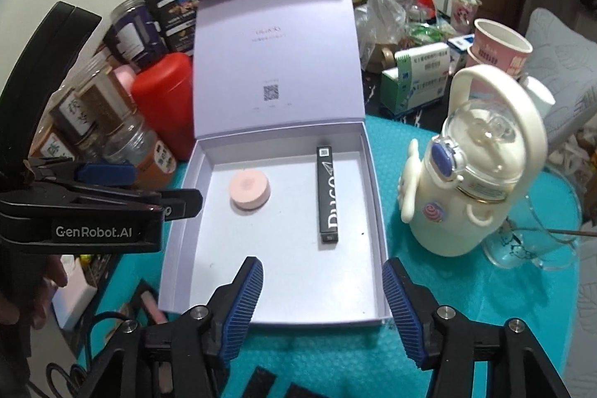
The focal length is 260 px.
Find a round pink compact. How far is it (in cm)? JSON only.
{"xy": [250, 190], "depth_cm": 29.8}
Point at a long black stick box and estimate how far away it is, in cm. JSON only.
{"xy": [327, 195], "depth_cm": 28.1}
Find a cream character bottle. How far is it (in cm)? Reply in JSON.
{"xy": [473, 177], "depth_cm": 15.1}
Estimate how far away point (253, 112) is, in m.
0.297
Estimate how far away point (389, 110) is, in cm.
38.1
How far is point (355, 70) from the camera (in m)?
0.283
